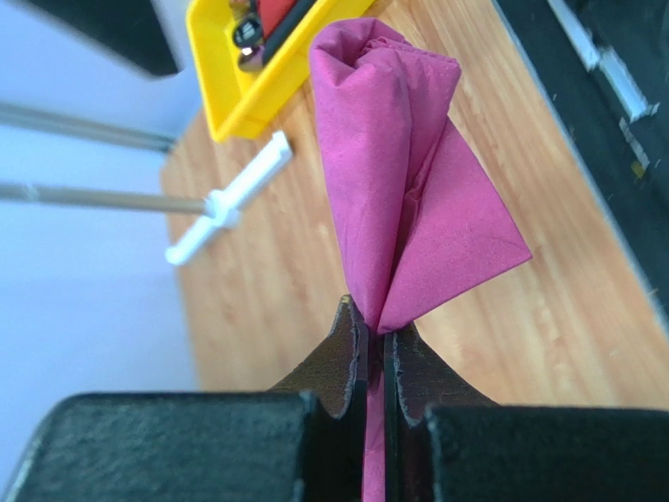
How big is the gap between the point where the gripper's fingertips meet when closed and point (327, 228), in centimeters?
41.3

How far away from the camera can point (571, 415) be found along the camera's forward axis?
0.101ft

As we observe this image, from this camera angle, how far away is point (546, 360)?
0.351 meters

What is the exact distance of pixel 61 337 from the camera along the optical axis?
0.726 meters

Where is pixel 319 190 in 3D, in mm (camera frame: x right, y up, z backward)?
(-17, 75, -572)

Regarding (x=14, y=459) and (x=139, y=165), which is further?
(x=139, y=165)

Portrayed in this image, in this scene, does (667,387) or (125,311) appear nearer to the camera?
(667,387)

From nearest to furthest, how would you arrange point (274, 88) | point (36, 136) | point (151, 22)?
point (151, 22) < point (274, 88) < point (36, 136)

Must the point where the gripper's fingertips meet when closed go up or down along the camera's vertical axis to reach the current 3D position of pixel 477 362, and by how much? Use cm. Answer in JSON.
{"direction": "down", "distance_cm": 8.1}

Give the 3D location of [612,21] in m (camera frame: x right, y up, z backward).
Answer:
(0.208, 0.172, -0.318)

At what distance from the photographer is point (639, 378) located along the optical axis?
11.79 inches

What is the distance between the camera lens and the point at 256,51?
0.637 metres

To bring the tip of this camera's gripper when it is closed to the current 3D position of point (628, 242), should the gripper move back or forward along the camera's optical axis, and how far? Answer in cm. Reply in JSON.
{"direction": "forward", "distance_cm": 16.0}

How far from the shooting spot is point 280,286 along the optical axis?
2.063 feet

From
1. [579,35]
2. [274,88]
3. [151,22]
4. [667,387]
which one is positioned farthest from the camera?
[274,88]

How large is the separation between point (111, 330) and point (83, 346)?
0.155 ft

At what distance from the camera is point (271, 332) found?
2.109 feet

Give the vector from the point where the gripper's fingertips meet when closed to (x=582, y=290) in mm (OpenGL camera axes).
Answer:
(177, -10, -182)

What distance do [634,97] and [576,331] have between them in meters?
0.179

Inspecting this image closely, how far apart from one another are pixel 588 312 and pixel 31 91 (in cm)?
88.9

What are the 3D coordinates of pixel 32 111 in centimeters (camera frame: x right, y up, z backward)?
(-51.5, 24.0, -82.9)

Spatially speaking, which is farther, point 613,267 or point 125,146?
point 125,146

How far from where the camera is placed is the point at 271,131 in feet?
2.150

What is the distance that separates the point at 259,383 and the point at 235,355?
7.4 centimetres

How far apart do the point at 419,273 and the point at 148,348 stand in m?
0.777

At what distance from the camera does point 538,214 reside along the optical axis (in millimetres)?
360

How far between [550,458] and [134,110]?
981 millimetres
